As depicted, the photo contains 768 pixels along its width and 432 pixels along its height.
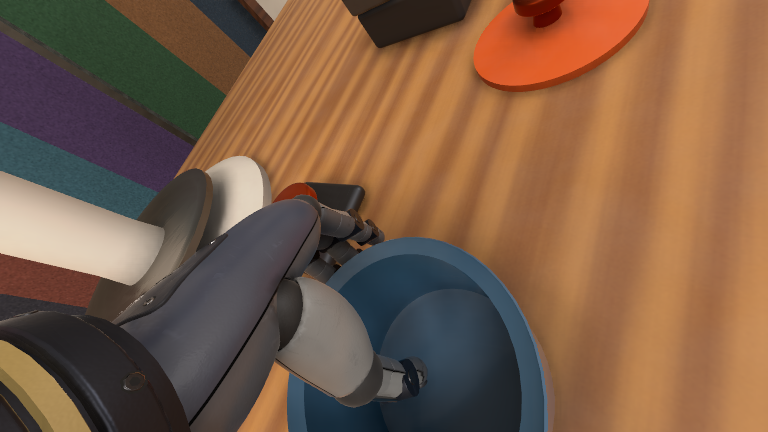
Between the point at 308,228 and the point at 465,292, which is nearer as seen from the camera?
the point at 308,228

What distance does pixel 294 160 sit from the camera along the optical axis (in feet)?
1.508

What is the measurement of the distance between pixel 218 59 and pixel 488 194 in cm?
160.0

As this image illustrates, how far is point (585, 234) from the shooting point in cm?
19.3

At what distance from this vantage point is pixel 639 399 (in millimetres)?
147

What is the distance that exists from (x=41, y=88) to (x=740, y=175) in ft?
5.378

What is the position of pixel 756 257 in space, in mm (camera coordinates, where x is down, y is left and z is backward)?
(21, -186, -147)

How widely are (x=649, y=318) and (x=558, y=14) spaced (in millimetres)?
259

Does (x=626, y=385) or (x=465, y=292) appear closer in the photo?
(x=626, y=385)

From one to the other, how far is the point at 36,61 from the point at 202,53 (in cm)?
53.5

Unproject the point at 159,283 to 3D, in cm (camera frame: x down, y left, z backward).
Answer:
(2.0, 6.6, -8.7)

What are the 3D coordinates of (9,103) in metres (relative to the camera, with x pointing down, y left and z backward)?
(-0.362, 1.205, -0.946)

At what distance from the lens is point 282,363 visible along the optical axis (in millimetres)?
94

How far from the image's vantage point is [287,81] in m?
0.635

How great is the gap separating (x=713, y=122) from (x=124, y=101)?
5.772 feet

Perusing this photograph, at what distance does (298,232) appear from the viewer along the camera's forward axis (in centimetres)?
11.3

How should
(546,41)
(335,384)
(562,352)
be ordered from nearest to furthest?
(335,384), (562,352), (546,41)

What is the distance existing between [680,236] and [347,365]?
0.195 metres

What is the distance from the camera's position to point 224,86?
1.415 m

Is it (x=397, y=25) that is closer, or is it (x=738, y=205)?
(x=738, y=205)

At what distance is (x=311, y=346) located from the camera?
0.092 meters

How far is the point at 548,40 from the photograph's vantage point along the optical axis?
0.265 meters

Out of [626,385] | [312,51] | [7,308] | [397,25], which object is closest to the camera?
[626,385]
